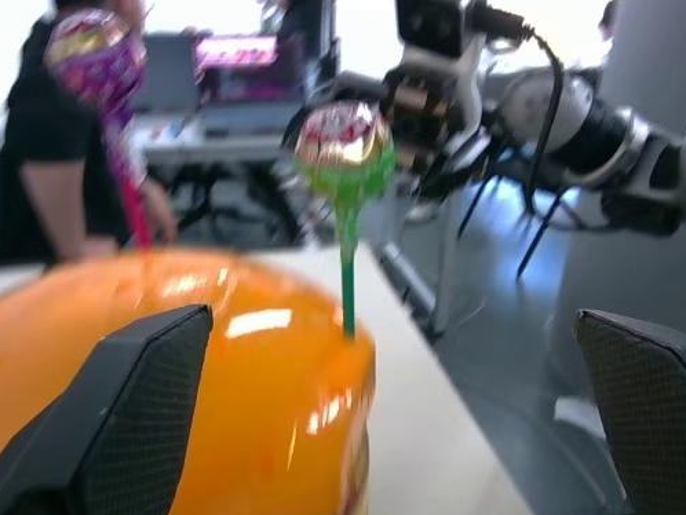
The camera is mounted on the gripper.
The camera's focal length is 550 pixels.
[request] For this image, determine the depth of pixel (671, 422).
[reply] ~2.8 in
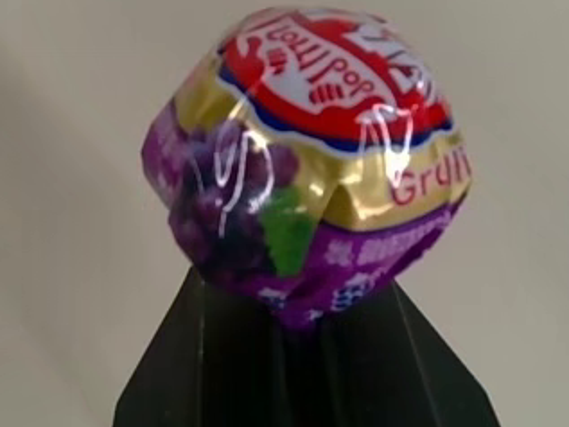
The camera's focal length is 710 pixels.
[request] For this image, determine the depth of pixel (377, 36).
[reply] ~2.8 in
